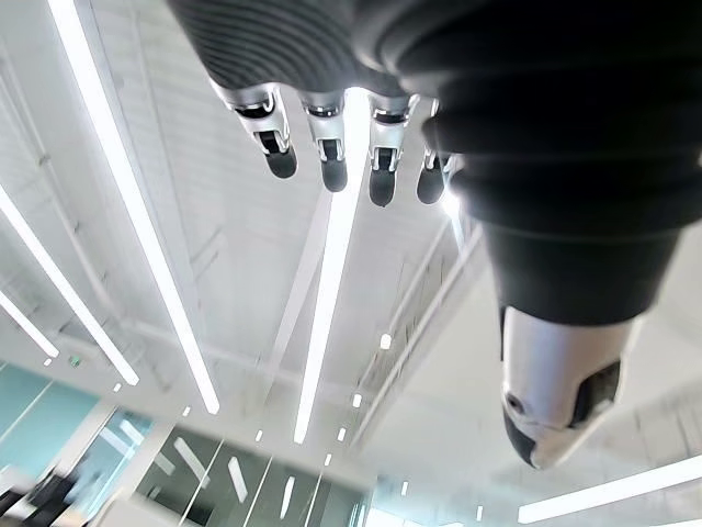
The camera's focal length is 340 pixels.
the surface at <40, 160> or the surface at <670, 131> in front - the surface at <670, 131>
line length the surface at <380, 51> to the surface at <286, 38> - 2.4 cm
line length the surface at <210, 239> to the surface at <40, 160> - 91.3 cm
greater camera distance (the surface at <210, 239>, the surface at <380, 51>) - the surface at <210, 239>
range delta the surface at <286, 38> minus the surface at <682, 211> - 2.4 cm
